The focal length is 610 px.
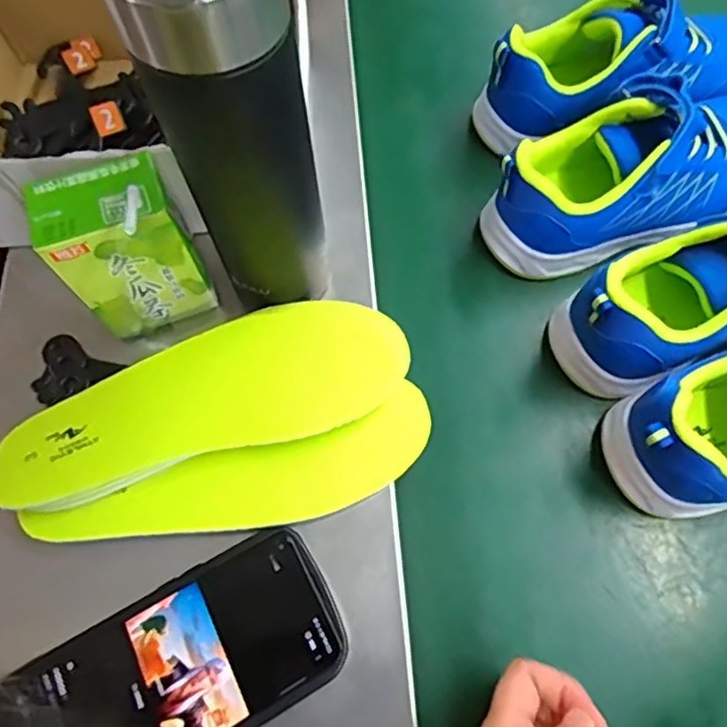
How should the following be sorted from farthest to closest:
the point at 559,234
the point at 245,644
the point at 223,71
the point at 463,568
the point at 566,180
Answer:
the point at 566,180, the point at 559,234, the point at 463,568, the point at 245,644, the point at 223,71

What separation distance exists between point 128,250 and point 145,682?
0.698 ft

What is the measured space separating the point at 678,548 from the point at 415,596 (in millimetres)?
159

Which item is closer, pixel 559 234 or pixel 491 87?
pixel 559 234

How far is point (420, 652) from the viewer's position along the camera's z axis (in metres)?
0.332

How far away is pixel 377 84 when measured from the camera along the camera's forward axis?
0.473 metres

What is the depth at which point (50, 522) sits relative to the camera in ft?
1.123

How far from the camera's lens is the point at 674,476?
0.321 meters

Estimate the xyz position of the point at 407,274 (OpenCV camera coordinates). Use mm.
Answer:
(32, -64, 429)

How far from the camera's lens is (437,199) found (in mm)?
434

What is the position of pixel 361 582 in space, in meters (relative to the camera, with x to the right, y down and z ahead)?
(0.000, 0.116, 0.338)

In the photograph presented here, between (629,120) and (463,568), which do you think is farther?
(629,120)

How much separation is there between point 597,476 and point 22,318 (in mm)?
429

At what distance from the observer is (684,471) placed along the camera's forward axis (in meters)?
0.313

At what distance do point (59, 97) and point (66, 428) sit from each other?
0.847 feet

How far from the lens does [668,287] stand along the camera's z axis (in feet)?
1.269

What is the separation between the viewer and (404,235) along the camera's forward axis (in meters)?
0.425

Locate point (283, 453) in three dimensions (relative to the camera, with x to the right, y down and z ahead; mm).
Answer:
(-43, 49, 345)

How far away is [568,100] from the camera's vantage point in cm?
40.9

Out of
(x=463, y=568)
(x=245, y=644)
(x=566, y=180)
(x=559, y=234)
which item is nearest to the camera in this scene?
(x=245, y=644)

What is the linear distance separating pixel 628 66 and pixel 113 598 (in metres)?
0.451

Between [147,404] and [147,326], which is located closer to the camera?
[147,404]

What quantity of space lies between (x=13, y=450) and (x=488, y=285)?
0.308 metres
